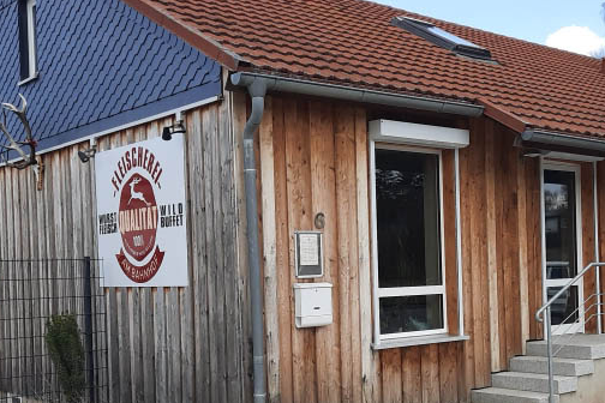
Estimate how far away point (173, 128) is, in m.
9.066
